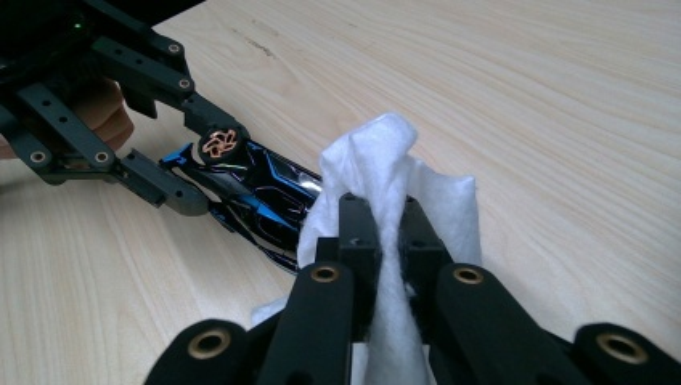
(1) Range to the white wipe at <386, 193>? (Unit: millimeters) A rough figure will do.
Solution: 92
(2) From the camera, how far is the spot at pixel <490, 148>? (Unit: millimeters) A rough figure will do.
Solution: 214
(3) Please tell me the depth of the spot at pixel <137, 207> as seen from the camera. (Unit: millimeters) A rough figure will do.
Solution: 241
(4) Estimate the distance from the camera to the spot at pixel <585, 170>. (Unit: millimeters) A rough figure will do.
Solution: 191
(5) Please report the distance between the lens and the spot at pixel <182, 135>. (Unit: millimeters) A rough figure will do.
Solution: 282
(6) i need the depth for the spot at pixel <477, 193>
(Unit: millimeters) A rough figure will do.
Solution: 196
